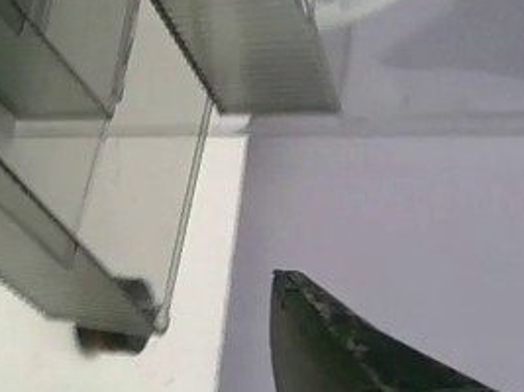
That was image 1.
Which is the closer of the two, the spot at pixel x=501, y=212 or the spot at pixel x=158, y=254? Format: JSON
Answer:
{"estimate": "spot at pixel x=158, y=254"}
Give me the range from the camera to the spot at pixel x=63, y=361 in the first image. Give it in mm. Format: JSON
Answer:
{"estimate_mm": 421}
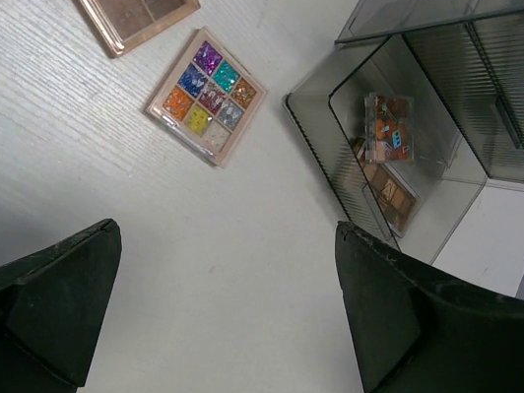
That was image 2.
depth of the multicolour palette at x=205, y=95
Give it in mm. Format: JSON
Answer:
{"estimate_mm": 266}
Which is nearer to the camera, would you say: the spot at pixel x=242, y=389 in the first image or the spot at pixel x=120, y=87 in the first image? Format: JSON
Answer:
{"estimate": "spot at pixel x=120, y=87 in the first image"}
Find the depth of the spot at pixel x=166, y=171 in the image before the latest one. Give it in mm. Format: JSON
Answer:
{"estimate_mm": 332}
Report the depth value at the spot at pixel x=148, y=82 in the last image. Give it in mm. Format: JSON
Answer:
{"estimate_mm": 245}
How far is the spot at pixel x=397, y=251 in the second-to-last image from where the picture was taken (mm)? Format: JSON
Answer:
{"estimate_mm": 799}
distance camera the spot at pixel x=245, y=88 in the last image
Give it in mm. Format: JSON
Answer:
{"estimate_mm": 286}
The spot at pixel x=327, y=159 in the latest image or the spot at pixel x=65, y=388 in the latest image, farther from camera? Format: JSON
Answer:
{"estimate": "spot at pixel x=327, y=159 in the latest image"}
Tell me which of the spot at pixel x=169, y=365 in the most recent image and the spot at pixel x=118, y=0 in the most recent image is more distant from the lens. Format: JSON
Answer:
{"estimate": "spot at pixel x=169, y=365 in the most recent image"}
